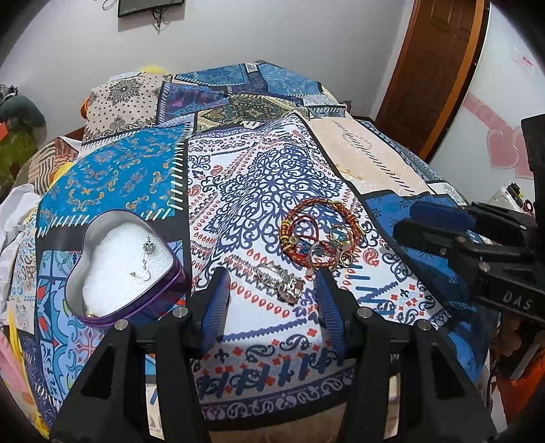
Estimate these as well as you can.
How far is point x=247, y=181 from where the picture was taken (inches)? 7.8
Point x=413, y=89 nearer to the lens than point x=209, y=382? no
Relative to the camera, is point x=294, y=279 nearer than point x=406, y=159? yes
If I'm looking through this camera, how far away is point x=290, y=124 (inches)? 9.8
How far is point x=399, y=184 from me, looking through this camera (inches)? 9.1
